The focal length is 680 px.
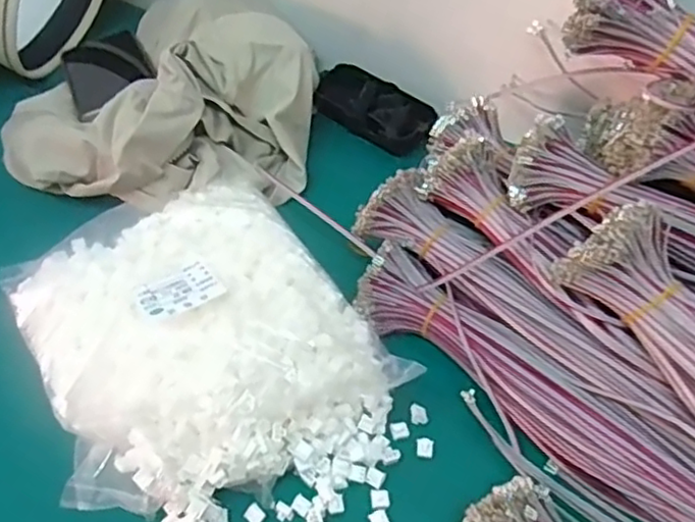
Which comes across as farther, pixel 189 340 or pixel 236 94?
pixel 236 94

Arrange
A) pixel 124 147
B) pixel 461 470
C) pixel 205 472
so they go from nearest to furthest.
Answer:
pixel 205 472 < pixel 461 470 < pixel 124 147

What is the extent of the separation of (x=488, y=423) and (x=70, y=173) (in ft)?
1.11

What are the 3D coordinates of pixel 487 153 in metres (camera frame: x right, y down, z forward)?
(0.085, -0.068, 0.441)

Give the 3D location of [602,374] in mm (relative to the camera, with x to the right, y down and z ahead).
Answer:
(137, 62, 400)

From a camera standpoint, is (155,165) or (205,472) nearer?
(205,472)

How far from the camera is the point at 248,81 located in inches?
20.78

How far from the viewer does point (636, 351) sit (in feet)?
1.29

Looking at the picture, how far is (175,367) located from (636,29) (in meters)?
0.32

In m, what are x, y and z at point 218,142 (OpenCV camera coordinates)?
(-0.100, -0.091, 0.510)

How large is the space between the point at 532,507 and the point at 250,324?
0.18 m

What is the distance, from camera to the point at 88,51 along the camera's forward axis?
662mm

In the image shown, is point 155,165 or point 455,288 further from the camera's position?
point 155,165

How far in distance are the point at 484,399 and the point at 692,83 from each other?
0.20 metres

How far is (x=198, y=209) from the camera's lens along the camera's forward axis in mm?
455

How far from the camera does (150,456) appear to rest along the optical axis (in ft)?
1.22

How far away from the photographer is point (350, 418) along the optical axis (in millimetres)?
405

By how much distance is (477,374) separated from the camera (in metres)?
0.42

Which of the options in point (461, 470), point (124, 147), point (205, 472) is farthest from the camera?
point (124, 147)

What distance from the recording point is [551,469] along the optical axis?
403 mm

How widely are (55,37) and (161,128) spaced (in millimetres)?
278

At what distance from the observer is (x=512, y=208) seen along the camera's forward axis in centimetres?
42.8

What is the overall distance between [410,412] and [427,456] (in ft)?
0.09
